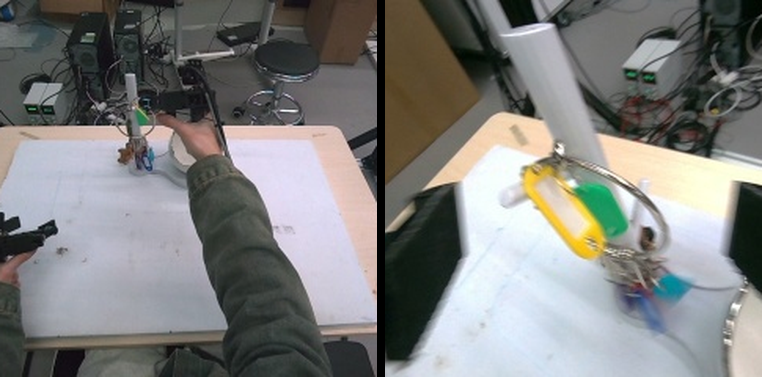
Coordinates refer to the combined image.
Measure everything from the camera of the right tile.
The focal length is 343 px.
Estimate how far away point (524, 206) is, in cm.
43.3
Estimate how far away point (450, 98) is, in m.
1.81
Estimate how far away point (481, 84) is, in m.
2.03
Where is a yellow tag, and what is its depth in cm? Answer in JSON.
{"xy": [565, 208], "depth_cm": 14.4}
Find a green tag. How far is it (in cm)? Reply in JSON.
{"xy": [604, 206], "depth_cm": 15.1}
